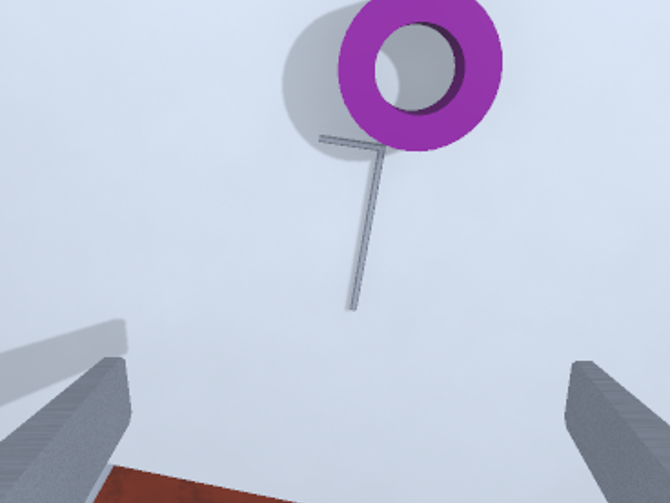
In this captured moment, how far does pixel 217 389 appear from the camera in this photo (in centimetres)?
25.8

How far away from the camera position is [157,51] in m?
0.205

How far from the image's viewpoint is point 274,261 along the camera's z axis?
23.5 centimetres

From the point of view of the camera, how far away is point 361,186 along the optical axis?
222mm

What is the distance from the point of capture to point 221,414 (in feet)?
0.862

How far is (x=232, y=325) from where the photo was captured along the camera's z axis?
24.6cm

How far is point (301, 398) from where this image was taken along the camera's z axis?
25.9 cm

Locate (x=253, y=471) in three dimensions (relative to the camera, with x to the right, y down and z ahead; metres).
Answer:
(-0.041, 0.109, 0.274)

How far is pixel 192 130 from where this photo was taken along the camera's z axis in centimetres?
21.5

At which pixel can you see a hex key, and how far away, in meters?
[370,205], 0.222 meters
